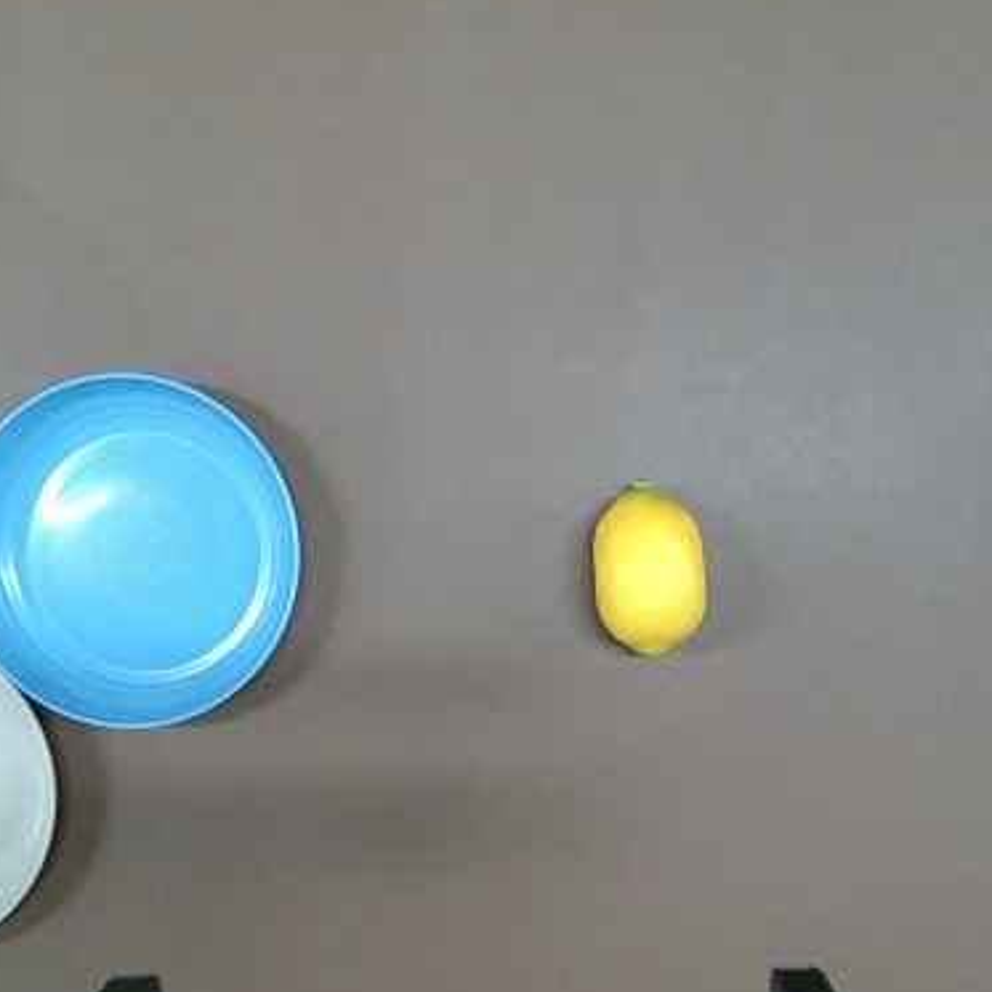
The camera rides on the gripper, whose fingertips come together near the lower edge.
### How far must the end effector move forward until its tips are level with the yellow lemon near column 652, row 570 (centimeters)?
36.3 cm.

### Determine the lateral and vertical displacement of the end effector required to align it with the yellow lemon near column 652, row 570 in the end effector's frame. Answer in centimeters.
Right by 7.2 cm, up by 3.8 cm.

